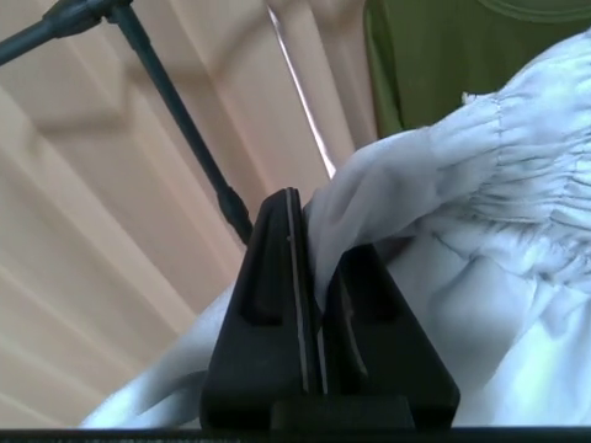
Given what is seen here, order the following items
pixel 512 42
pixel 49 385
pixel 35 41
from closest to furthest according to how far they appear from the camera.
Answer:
pixel 35 41 → pixel 512 42 → pixel 49 385

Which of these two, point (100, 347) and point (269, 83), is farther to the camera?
point (100, 347)

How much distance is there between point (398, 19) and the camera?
55.0 centimetres

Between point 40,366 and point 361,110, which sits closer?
point 361,110

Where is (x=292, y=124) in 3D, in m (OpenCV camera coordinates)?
(-0.007, -0.165, 0.688)

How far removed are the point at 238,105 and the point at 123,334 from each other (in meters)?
0.63

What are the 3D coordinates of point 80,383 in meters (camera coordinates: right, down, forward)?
(-0.568, 0.428, 1.030)

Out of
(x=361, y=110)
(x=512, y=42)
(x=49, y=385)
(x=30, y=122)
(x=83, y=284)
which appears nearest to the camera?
(x=512, y=42)

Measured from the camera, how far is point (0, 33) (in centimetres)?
52.4

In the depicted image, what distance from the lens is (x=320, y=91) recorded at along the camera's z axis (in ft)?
2.09

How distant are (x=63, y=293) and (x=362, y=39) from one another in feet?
2.51

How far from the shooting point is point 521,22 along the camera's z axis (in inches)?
18.57

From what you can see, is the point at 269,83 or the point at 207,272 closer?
the point at 269,83

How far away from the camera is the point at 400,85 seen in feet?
2.04

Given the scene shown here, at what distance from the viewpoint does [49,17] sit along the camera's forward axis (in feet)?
1.24

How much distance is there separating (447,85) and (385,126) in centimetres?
13.5

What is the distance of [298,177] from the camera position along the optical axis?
774 millimetres

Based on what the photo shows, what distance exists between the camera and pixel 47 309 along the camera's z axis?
33.20 inches

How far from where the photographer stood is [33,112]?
1.891 ft

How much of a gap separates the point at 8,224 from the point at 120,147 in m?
0.27

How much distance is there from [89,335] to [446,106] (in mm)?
885

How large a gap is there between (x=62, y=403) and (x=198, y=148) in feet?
3.21

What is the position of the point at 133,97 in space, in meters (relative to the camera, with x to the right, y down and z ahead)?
(-0.262, -0.200, 0.635)
